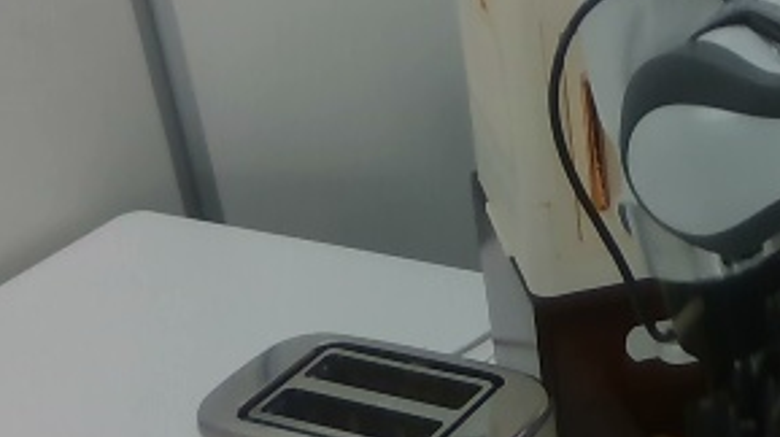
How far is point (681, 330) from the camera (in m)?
0.958
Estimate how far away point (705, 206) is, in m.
0.770
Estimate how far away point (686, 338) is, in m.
0.957
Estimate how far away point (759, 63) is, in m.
0.759
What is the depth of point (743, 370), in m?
0.953
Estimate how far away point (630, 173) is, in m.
0.789
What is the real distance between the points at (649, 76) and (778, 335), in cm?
21.8
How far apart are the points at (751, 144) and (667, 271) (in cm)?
18.7
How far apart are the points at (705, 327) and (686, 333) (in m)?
0.017
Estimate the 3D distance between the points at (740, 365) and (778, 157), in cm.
22.8
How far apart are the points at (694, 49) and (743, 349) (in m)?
0.218
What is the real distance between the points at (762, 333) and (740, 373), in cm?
2.8
